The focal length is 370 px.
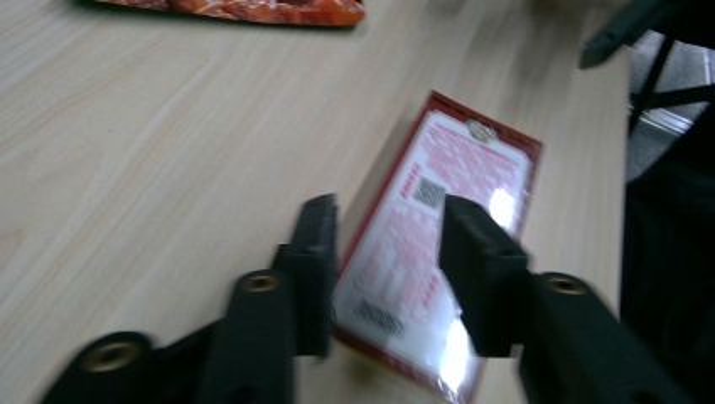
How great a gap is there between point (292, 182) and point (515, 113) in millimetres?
133

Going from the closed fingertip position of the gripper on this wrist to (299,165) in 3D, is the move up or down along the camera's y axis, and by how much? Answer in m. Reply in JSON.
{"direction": "up", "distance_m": 0.024}

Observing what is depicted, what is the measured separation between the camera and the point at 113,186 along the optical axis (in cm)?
15.2

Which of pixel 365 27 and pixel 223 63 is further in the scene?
pixel 365 27

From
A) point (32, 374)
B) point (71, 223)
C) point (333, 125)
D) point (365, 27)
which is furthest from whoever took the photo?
point (365, 27)

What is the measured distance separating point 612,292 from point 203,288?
7.01 inches

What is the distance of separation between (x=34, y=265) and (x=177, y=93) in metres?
0.093

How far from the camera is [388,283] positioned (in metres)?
0.126

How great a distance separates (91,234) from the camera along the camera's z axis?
14.2 cm

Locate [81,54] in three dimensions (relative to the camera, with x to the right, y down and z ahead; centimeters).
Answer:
(-13.6, -7.3, 17.9)

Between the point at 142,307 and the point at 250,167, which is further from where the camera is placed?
the point at 250,167

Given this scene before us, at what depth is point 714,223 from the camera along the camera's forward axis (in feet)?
0.868

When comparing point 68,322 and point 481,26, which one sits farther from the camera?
point 481,26

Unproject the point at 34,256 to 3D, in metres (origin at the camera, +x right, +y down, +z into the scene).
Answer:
(-0.120, 0.020, 0.135)

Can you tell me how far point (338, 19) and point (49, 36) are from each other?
147 millimetres

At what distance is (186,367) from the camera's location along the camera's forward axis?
0.062 m

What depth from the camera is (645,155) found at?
3.448 ft

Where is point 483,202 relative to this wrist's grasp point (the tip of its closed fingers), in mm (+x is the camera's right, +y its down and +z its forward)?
(41, -7, 33)

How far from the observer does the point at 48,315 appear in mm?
127

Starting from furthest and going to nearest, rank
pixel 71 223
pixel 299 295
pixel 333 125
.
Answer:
pixel 333 125
pixel 71 223
pixel 299 295

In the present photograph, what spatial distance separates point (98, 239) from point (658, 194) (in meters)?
0.394

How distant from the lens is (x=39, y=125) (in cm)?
15.9

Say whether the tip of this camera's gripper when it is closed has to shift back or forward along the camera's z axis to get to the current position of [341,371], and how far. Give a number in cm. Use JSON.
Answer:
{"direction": "forward", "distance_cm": 2.1}

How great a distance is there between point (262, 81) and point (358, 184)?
0.076 meters

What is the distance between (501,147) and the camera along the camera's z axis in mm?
162

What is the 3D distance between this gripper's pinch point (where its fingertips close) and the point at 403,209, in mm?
28

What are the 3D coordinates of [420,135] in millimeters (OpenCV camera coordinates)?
(27, -29, 157)
